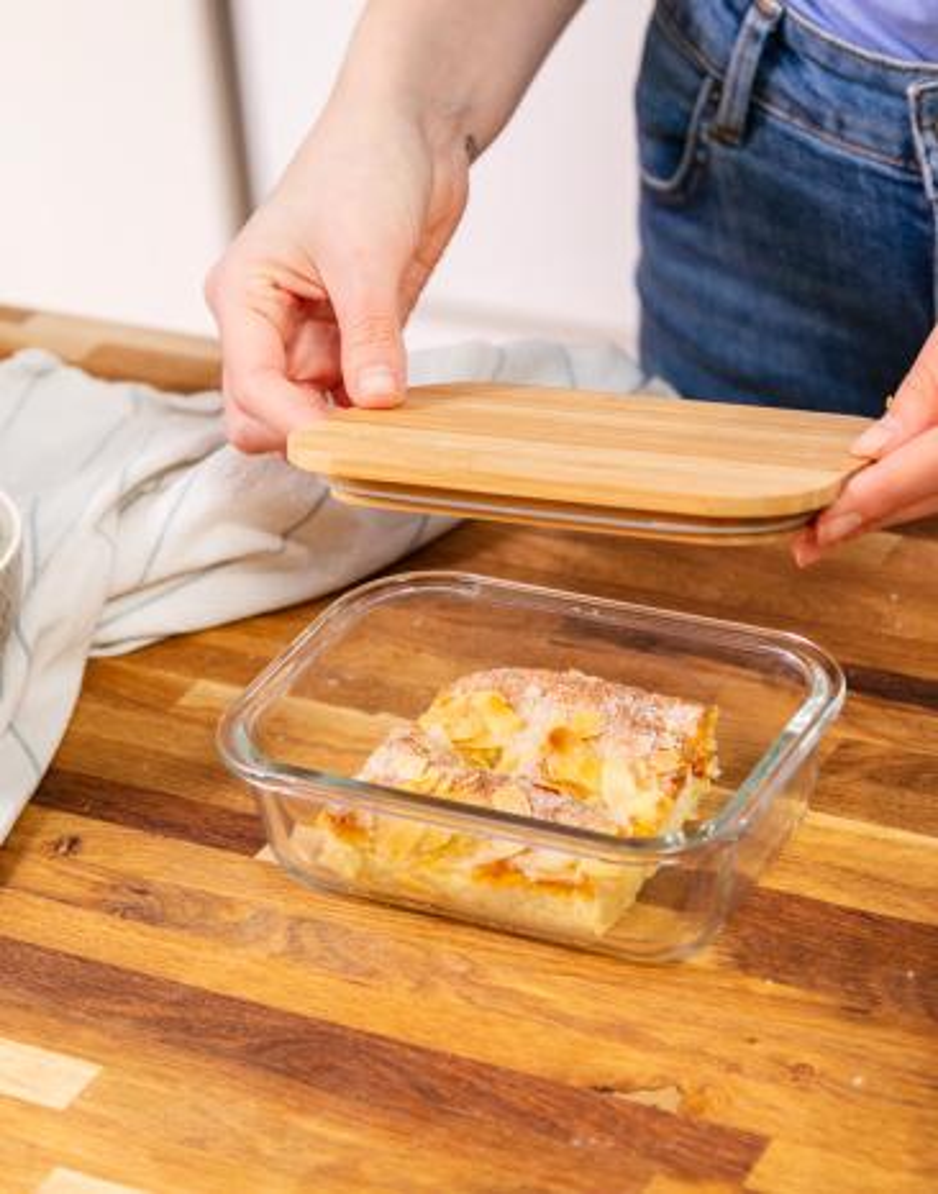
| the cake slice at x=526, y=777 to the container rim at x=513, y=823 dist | 46 millimeters |
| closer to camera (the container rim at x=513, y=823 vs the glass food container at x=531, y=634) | the container rim |
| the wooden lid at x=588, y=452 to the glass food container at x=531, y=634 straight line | 99 millimeters |
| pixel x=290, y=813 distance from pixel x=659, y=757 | 114 millimeters |
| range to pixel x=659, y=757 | 876 millimeters |
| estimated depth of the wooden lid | 891 millimeters |
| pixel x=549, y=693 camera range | 908 millimeters |
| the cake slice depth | 880 millimeters |
